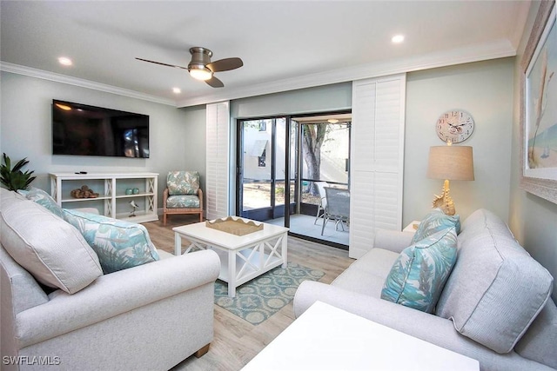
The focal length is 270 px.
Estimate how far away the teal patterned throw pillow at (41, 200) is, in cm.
166.4
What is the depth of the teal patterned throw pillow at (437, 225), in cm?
172.6
